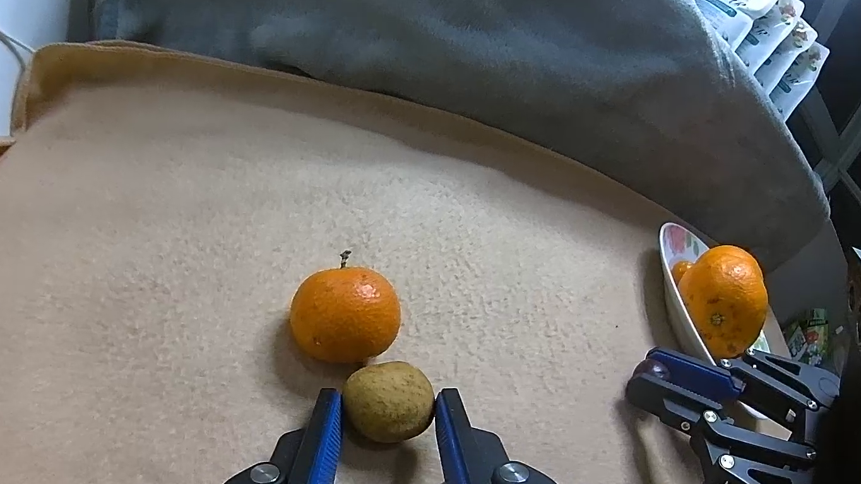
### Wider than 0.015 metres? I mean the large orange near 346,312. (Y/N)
Y

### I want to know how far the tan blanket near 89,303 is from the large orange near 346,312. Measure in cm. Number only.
9.8

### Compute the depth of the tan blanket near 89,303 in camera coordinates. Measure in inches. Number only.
4.4

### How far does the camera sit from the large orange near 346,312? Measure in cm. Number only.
11.9

